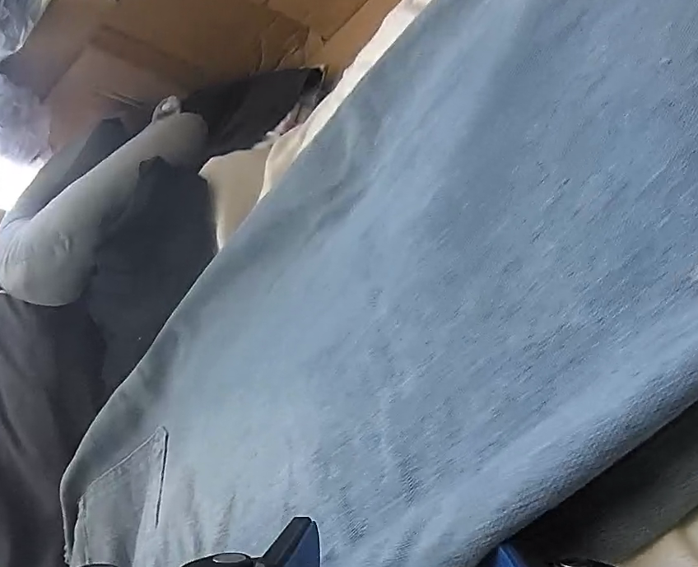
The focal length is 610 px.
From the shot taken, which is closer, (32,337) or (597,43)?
(597,43)

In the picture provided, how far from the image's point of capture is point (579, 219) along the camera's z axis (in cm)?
17.5

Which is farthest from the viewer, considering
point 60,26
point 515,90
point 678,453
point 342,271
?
point 60,26

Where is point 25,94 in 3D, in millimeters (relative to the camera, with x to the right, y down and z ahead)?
(-384, -240, 641)

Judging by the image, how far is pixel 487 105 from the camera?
0.759 feet

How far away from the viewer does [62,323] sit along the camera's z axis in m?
0.610

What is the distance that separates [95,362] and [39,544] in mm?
204

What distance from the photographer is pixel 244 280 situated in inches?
15.35

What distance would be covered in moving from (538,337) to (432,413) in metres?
0.048

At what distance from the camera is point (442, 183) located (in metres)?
0.242

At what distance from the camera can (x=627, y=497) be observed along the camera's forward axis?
0.119 m

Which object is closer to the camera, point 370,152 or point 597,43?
point 597,43

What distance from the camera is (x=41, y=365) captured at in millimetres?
604

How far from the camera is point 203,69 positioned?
2.131 ft

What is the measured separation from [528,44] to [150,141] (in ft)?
1.402

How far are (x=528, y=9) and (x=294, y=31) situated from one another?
1.392ft

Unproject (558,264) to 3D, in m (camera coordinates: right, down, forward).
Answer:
(0.061, -0.007, 0.176)
